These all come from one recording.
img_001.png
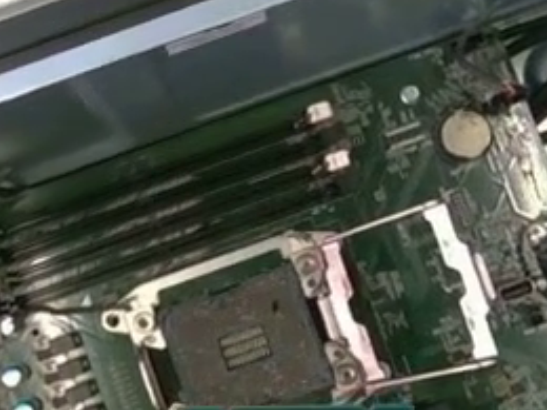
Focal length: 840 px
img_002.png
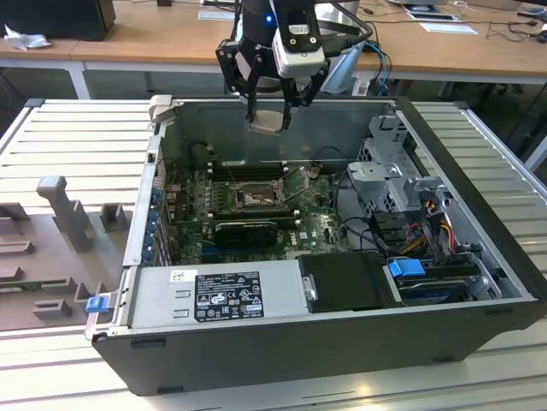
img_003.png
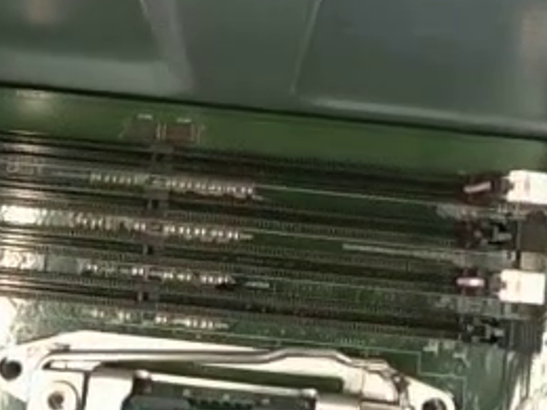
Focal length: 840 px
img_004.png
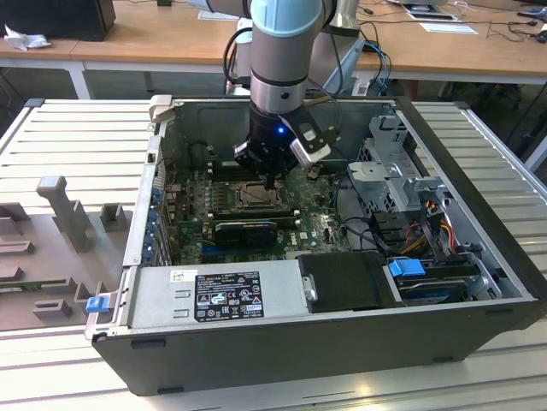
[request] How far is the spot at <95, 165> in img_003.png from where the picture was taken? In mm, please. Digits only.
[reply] 185
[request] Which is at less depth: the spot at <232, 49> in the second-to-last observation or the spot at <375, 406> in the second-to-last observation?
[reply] spot at <232, 49> in the second-to-last observation
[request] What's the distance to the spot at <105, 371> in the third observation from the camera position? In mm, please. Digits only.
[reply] 179
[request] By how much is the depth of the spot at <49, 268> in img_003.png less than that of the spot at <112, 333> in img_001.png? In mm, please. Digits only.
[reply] 153
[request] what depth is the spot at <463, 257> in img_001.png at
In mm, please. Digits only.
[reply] 294
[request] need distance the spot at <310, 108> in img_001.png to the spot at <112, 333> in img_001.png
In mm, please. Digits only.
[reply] 120
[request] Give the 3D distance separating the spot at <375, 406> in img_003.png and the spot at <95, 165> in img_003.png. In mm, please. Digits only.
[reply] 81
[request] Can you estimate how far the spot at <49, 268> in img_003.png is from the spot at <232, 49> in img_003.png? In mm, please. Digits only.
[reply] 68
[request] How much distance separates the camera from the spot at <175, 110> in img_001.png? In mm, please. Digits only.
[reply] 310
